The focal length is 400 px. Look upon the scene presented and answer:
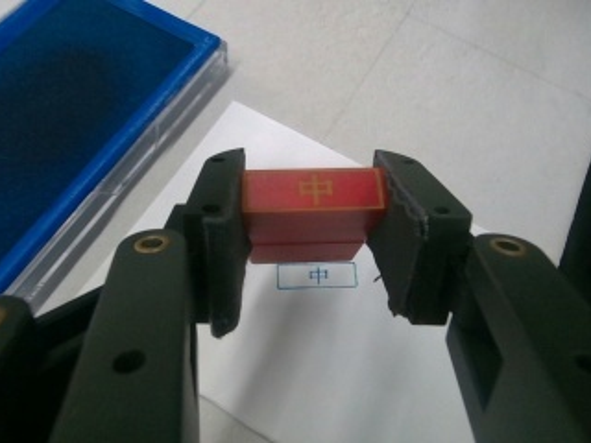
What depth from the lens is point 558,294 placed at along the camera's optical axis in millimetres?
63

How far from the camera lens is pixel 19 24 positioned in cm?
16.5

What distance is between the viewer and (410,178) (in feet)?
0.276

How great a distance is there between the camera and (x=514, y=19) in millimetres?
216

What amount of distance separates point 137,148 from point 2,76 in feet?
0.213

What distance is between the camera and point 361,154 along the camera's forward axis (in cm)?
17.3

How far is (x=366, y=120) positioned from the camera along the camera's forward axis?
180 mm

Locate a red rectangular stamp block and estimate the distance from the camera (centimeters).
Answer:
[309,209], 7.9 centimeters

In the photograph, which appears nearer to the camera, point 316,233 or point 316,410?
point 316,233

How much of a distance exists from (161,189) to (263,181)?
0.294 ft

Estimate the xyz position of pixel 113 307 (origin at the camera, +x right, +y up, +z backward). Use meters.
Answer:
(-0.026, -0.012, -0.057)

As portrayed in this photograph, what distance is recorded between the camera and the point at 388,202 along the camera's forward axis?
0.085 meters

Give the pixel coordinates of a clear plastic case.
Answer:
(28, 137)

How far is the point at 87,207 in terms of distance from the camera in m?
0.142

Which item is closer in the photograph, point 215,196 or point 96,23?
point 215,196

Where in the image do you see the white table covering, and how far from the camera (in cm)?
[462, 102], 19.0 cm

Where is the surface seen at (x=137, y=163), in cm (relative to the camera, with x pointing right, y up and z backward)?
(-6.3, 2.3, -15.8)

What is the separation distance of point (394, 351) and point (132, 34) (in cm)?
16.8

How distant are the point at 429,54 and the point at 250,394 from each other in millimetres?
175
